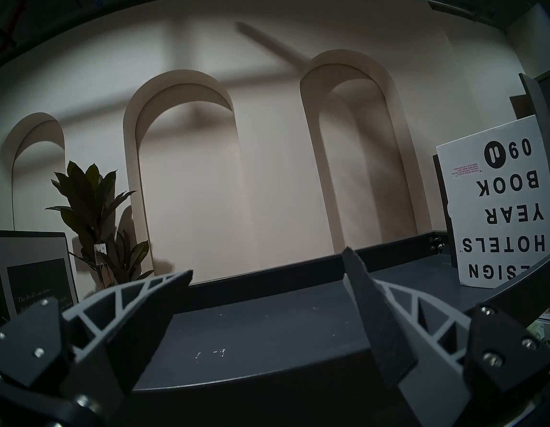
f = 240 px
Find the depth of point x=412, y=69. Round it. Don't use digits. -> one hundred seventy-five centimetres
Find the depth of point x=167, y=151. Round it. Don't use digits. -> one hundred seventy-one centimetres
Find the depth of point x=428, y=193. Round it. Don't use digits. -> one hundred sixty-eight centimetres
